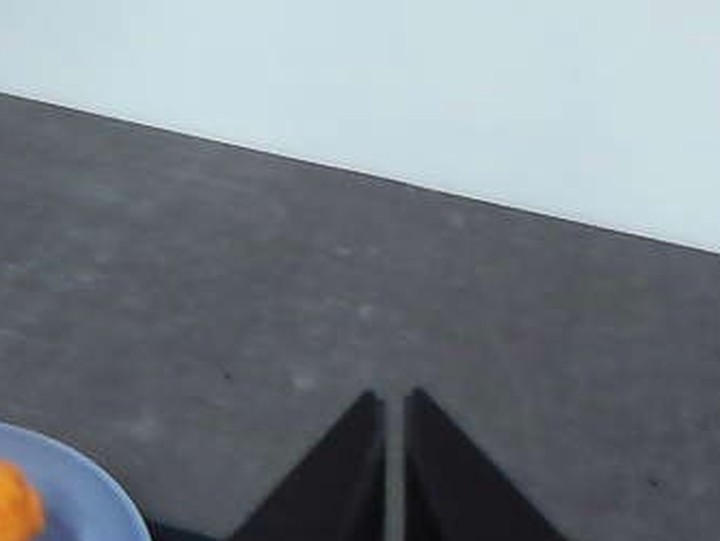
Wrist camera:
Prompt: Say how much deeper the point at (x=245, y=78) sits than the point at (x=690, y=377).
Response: My estimate is 0.155 meters.

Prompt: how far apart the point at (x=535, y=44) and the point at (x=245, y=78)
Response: Roughly 0.220 meters.

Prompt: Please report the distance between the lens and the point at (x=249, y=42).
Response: It's 0.718 meters away.

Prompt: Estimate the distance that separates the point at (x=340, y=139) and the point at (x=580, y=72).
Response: Around 0.187 meters, point to point.

